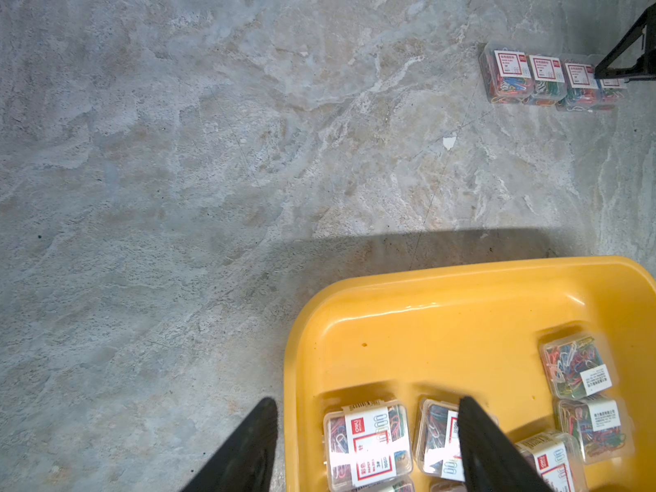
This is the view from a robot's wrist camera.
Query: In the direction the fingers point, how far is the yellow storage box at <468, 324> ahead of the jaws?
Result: 157 millimetres
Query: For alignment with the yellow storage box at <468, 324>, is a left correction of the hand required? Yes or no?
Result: no
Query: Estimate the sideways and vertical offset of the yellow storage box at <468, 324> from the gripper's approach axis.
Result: right 104 millimetres, down 101 millimetres
